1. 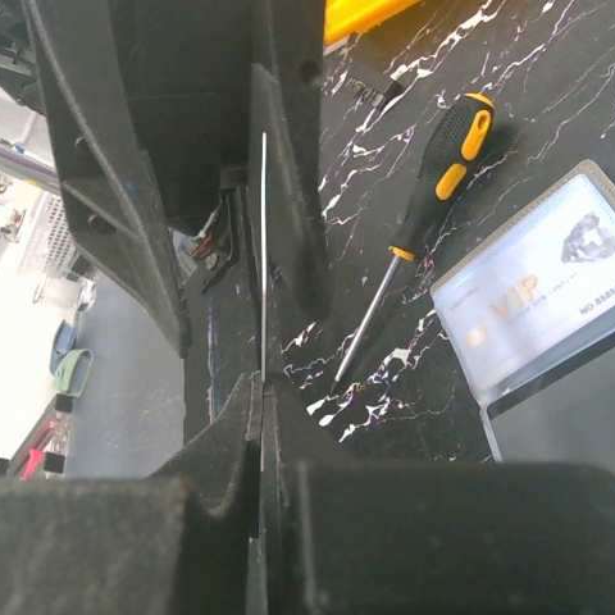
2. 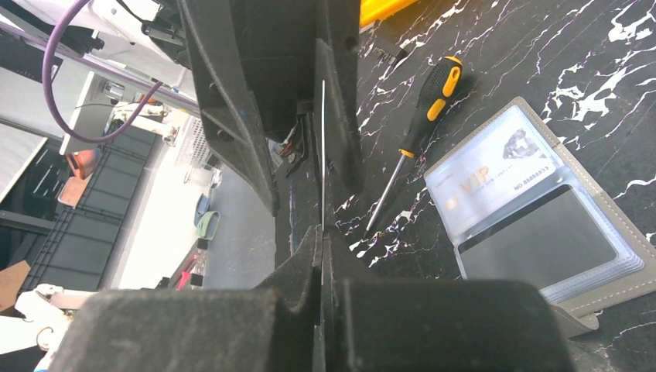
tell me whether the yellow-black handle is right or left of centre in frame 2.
Right

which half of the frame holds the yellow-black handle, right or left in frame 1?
Right

